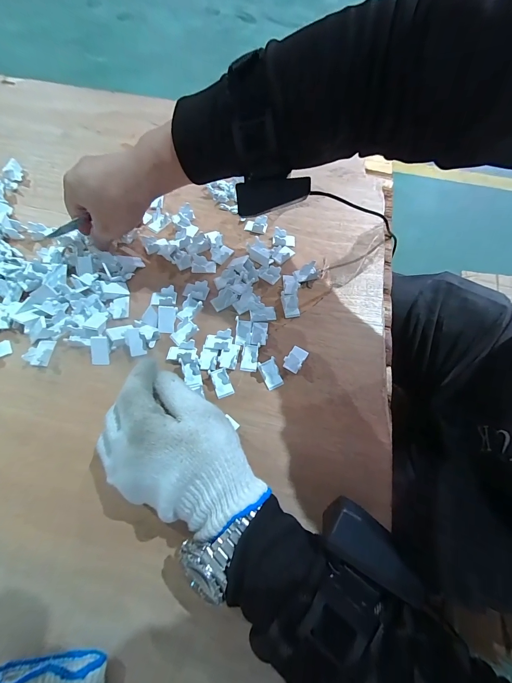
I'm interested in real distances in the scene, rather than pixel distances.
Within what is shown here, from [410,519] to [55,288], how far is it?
498 millimetres

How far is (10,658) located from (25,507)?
3.83 inches

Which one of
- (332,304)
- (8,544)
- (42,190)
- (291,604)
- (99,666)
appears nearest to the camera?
(291,604)

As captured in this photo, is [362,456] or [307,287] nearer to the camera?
[362,456]

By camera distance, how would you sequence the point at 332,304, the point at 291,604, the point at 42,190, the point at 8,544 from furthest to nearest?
the point at 42,190 > the point at 332,304 > the point at 8,544 > the point at 291,604

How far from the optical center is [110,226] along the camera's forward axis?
300mm

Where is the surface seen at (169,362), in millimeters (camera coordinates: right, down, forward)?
(-92, 22, 312)

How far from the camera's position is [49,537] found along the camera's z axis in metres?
0.244

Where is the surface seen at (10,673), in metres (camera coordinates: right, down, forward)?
(-0.171, 0.232, 0.203)

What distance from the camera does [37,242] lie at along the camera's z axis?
0.380 metres

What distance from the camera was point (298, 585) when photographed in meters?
0.179

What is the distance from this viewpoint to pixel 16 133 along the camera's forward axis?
19.02 inches

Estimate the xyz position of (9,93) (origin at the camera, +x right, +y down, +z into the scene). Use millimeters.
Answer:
(-452, -454, 534)

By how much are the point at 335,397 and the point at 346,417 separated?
0.022 metres

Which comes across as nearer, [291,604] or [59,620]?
[291,604]

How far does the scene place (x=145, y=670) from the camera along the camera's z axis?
0.686ft

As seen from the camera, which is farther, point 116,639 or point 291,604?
point 116,639

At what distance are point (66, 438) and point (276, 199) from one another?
0.305 m

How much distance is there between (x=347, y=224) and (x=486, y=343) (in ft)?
0.821

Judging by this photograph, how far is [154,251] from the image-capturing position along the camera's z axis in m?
0.376

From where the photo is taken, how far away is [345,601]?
7.15 inches

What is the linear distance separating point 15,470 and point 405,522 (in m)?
0.419

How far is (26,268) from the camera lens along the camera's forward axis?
335 millimetres
